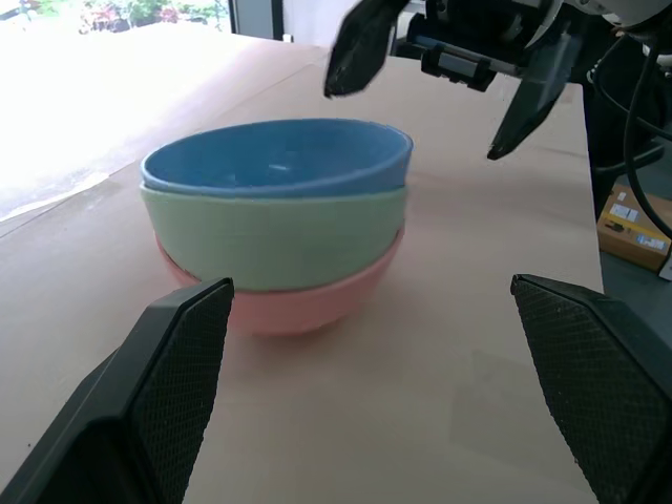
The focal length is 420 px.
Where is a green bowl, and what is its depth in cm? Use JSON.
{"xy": [269, 244], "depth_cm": 15.2}
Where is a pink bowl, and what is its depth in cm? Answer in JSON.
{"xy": [278, 312], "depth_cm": 17.3}
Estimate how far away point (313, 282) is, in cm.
16.5
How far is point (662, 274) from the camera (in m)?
1.02
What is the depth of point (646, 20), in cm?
24.7
